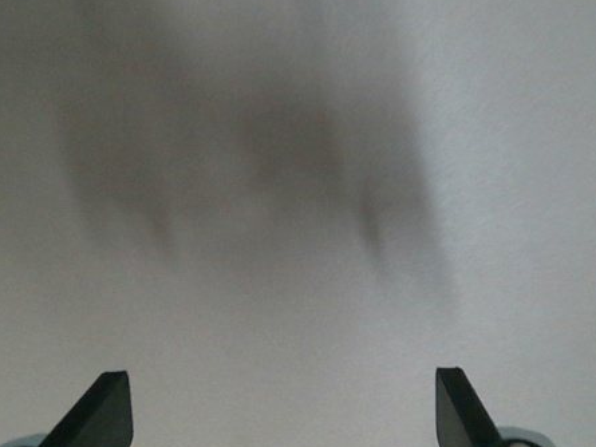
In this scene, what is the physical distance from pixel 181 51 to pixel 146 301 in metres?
0.12

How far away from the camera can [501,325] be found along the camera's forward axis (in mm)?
240

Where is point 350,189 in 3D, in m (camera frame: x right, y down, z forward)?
(0.023, -0.015, 0.231)

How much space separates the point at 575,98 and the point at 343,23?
104 mm

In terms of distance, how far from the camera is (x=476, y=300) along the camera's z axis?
0.24 m

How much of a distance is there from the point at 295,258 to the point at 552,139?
0.410 ft

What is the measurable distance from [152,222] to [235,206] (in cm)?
4.0

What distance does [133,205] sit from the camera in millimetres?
243

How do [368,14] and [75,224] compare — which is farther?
[75,224]

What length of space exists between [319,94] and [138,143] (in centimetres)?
8.5

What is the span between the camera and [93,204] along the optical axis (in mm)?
244

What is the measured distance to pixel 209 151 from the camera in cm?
23.4

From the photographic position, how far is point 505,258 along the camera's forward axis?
232mm

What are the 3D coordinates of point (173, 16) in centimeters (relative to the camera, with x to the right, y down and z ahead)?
(-5.4, -8.9, 21.9)

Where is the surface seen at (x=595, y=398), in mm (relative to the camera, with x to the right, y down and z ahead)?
(138, 81, 240)

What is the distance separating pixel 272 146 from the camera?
230 mm

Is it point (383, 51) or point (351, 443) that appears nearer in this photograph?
point (383, 51)

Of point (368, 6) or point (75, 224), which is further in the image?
point (75, 224)

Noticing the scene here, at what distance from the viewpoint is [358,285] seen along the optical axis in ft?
0.80

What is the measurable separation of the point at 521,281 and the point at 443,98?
0.09 meters

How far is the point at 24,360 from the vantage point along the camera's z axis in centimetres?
26.3
